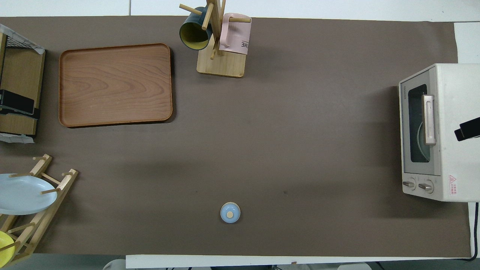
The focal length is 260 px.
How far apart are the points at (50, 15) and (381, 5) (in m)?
1.150
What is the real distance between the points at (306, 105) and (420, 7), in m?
0.533
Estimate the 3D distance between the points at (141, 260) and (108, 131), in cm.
43.1
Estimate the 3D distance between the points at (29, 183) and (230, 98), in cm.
68.0
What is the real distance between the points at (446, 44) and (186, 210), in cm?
104.1
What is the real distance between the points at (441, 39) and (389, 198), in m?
0.572
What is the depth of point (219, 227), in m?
0.827
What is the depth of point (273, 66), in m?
0.877
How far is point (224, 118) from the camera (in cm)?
85.7
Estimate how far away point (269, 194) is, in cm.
84.0
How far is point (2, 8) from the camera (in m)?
0.890
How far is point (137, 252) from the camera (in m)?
0.815
